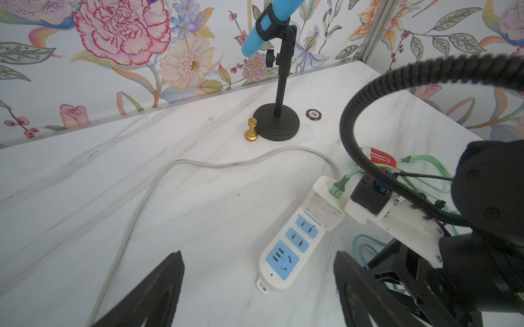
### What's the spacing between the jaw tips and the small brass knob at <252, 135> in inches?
12.4 in

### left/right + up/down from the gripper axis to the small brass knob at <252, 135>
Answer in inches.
left 0.6 in; down 1.9 in

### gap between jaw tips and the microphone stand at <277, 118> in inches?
14.1 in

